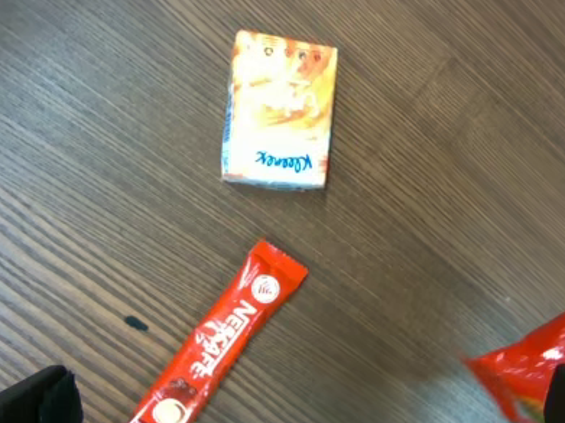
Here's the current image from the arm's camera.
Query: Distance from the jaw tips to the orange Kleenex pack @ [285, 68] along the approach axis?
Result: around 177mm
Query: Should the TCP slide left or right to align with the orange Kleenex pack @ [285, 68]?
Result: left
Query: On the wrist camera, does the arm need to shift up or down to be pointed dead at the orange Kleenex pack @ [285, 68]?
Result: up
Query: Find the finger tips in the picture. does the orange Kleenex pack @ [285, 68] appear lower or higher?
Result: higher
